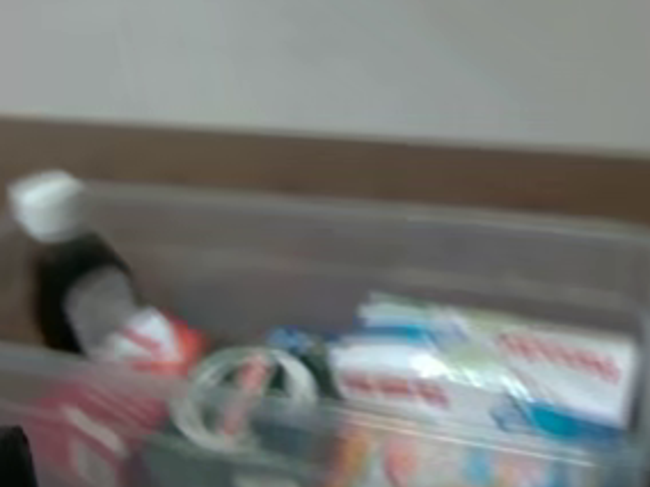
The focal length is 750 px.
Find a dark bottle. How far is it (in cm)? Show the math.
Pixel: (83, 293)
Edges: (27, 176), (102, 341)
Apparent span = √((102 − 27)² + (341 − 176)²) = 181 px
Actual span ≈ 8.8 cm
Distance from the camera = focal length × actual span ÷ apparent span = 750 × 8.8 ÷ 181 = 36.5 cm
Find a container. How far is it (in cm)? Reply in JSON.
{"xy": [252, 261], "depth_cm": 37.3}
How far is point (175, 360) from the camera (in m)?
0.351
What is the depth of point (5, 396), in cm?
29.6
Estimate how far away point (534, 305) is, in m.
0.326
